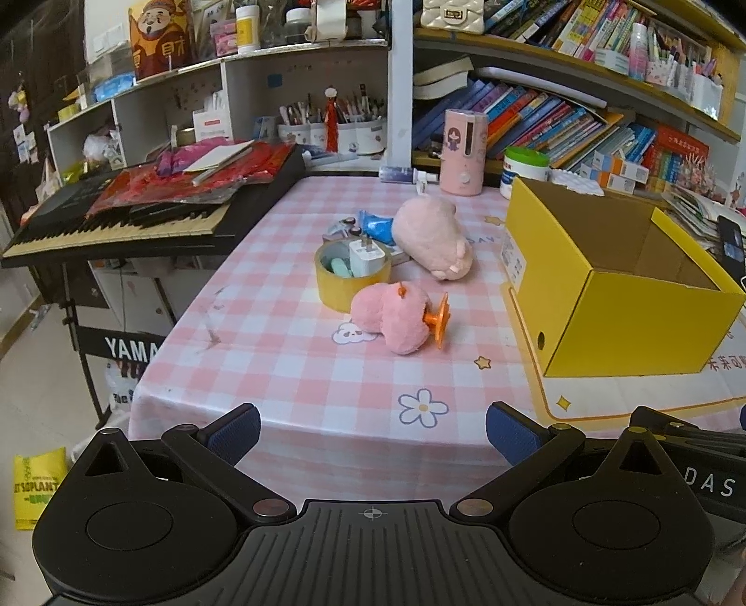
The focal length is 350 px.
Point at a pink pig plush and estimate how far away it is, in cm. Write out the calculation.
Location: (434, 237)
Endpoints: (402, 204), (472, 265)
Apparent size = sqrt((472 - 402)**2 + (265 - 204)**2) = 93 px
True size ~ 10.9 cm
Depth = focal length * true size / apparent size = 350 * 10.9 / 93 = 41.0 cm
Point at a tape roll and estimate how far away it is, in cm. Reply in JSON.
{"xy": [345, 284], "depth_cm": 34.5}
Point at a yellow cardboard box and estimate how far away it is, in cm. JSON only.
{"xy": [620, 299], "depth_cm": 23.2}
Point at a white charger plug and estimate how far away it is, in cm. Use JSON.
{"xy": [366, 257], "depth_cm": 35.6}
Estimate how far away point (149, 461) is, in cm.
7.8
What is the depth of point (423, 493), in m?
0.286
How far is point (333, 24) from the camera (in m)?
0.461
